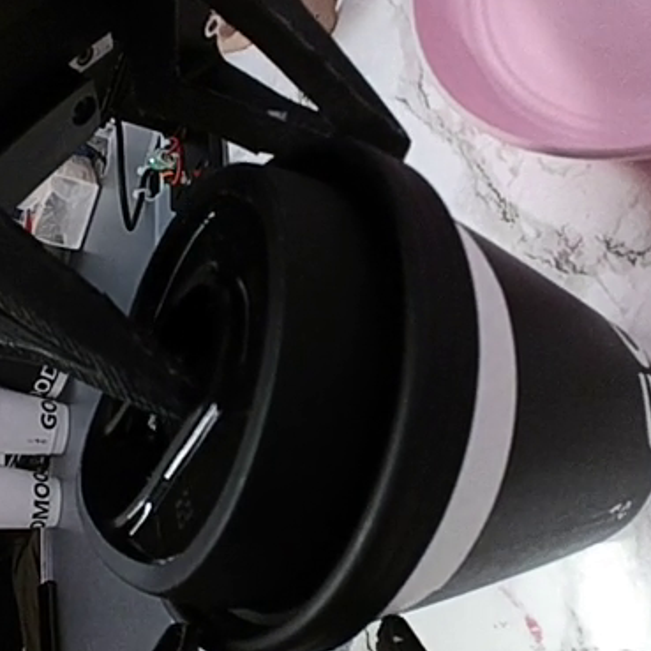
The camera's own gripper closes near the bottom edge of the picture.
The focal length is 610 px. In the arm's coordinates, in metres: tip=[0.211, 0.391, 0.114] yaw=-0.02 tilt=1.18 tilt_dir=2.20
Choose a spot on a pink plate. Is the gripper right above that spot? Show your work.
Pink plate: pixel (588, 37)
Where the gripper would land: (585, 596)
Gap right in the picture ≈ 0.047 m
Gap up in the picture ≈ 0.168 m
Picture right, in the arm's axes = (cos(yaw), sin(yaw)) = (cos(-0.02), sin(-0.02)) = (1.000, -0.020)
Picture up, in the arm's axes = (-sin(yaw), cos(yaw)) = (0.020, 1.000)
Move = gap right × picture right + gap up × picture up = 0.047 × (1.000, -0.020) + 0.168 × (0.020, 1.000) = (0.050, 0.167) m
New position = tip + move = (0.211, 0.391) + (0.050, 0.167) = (0.261, 0.558) m
Length of the move = √(0.050² + 0.167²) = 0.174 m
Lined up (within 0.02 m)? 0.174 ≥ 0.02, so no
